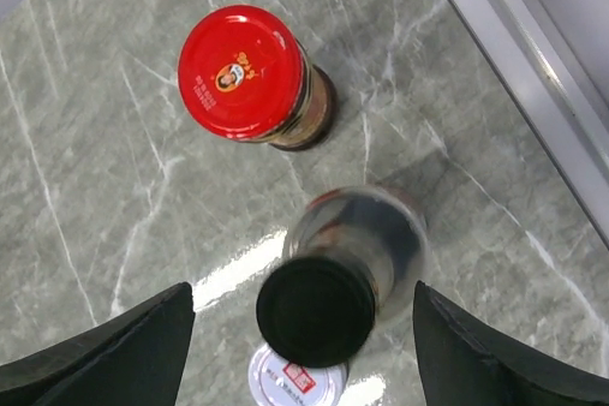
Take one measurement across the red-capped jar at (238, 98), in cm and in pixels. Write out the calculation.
Physical size ≈ 6.3 cm
Opposite edges: (204, 127), (300, 47)
Size in the image = √((300 - 204)² + (127 - 47)²) = 125 px
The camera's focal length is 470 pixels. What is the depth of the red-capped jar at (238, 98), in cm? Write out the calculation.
Depth = focal length × physical size / size in the image = 470 × 6.3 / 125 = 23.7 cm
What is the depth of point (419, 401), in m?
0.38
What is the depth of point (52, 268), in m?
0.43
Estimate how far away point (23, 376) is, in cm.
7.6
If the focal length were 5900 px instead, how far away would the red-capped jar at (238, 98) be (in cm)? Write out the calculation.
Depth = focal length × physical size / size in the image = 5900 × 6.3 / 125 = 297.4 cm
